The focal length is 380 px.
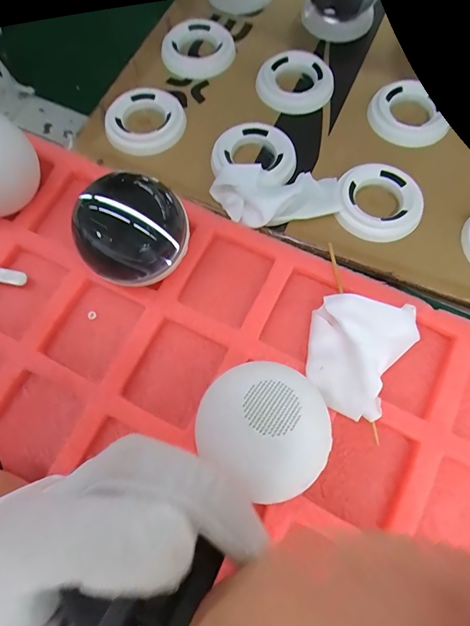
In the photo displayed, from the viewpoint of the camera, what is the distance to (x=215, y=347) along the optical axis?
0.272 meters

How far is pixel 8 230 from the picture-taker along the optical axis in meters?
0.315

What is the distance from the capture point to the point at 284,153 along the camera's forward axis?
324 millimetres

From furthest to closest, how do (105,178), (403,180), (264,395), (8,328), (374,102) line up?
(374,102) > (403,180) > (8,328) > (105,178) > (264,395)

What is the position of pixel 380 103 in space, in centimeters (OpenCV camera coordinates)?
(13.2, -19.0, 34.2)

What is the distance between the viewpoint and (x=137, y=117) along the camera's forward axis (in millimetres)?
346

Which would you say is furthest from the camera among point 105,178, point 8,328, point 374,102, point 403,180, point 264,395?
point 374,102

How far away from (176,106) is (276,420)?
29.5 centimetres

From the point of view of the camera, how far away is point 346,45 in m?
0.393

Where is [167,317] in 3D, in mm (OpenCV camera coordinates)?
(-49, 3, 275)

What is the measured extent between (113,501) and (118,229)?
194mm

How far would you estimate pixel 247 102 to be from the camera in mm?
410

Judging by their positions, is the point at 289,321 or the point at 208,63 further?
the point at 208,63

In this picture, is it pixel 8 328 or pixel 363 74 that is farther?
pixel 363 74

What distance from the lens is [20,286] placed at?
0.295 metres

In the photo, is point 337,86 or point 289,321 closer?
point 289,321

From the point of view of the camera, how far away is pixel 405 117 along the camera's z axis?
0.347 m

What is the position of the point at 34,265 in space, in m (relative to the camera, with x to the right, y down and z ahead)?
(-0.164, -0.038, 0.307)

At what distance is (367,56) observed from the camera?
381 mm

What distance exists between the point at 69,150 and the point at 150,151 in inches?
3.17

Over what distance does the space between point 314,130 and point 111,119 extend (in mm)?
184

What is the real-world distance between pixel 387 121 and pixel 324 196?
0.099m
